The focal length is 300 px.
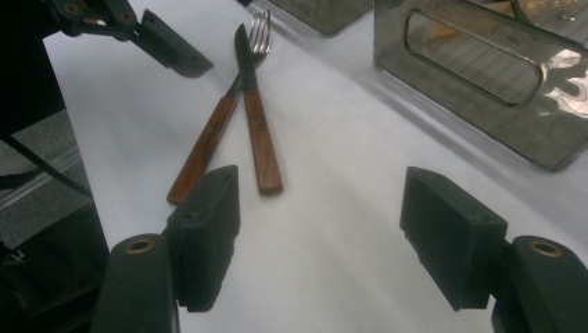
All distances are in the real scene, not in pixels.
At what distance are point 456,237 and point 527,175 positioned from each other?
143 mm

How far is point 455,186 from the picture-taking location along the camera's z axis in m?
0.085

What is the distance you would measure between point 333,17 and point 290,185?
0.529 ft

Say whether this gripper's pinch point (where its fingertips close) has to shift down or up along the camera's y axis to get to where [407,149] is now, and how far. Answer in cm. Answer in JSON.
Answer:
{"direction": "up", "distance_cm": 2.1}

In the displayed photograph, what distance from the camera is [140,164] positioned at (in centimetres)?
24.1

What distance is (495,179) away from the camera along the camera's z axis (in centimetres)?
17.9

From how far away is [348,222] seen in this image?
183 mm

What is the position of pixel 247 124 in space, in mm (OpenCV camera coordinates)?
(-36, -35, 241)

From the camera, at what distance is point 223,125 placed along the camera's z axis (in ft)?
0.778

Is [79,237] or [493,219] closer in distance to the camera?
[493,219]

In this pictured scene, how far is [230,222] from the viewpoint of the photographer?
88mm

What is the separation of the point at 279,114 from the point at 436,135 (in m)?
0.116

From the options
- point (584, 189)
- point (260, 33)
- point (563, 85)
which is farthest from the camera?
point (260, 33)

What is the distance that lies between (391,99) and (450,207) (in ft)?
0.545

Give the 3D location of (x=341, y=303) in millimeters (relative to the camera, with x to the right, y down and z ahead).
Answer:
(26, 72, 160)

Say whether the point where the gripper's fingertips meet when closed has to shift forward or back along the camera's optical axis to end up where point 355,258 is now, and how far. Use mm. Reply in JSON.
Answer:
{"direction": "forward", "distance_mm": 59}

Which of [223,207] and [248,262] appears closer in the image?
[223,207]

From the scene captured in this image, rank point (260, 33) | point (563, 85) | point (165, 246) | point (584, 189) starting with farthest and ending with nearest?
point (260, 33)
point (584, 189)
point (563, 85)
point (165, 246)

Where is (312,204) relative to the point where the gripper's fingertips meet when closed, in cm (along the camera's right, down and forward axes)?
(0.4, 1.5, 8.2)

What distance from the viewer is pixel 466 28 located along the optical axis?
0.519ft

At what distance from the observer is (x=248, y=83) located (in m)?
0.254

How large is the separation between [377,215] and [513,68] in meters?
0.151

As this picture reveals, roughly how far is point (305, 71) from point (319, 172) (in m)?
0.103

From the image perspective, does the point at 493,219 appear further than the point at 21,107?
No

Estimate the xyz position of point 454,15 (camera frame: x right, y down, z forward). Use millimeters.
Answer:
(86, -81, 159)

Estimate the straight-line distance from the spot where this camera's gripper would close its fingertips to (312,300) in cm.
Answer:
8.2

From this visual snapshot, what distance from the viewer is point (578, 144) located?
15.2 cm
